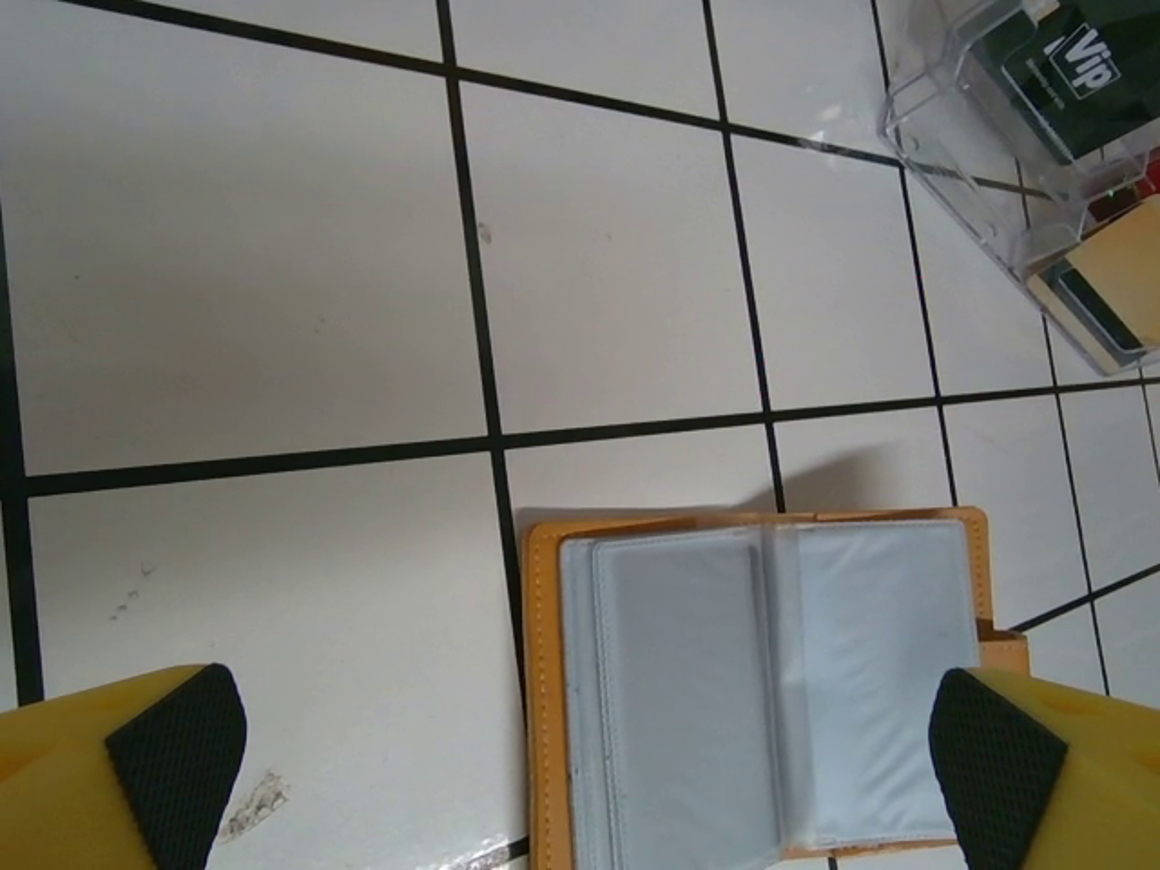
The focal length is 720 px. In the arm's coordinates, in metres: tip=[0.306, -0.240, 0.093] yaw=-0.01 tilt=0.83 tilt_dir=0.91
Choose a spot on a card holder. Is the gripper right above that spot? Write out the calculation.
Card holder: at (754, 669)
Going straight down, the gripper lands at: (382, 640)
Offset right in the image ≈ 0.106 m
Offset up in the image ≈ -0.014 m
Image right, in the arm's axes = (cos(yaw), sin(yaw)) = (cos(-0.01), sin(-0.01)) = (1.000, -0.010)
Image up, in the arm's axes = (-sin(yaw), cos(yaw)) = (0.010, 1.000)
Move = offset right · image right + offset up · image up = 0.106 · (1.000, -0.010) + (-0.014) · (0.010, 1.000) = (0.106, -0.015) m
Goal = tip + move = (0.306, -0.240) + (0.106, -0.015) = (0.412, -0.255) m
Distance to move = √(0.106² + (-0.015)²) = 0.107 m
Lined up (within 0.02 m)? 0.107 ≥ 0.02, so no
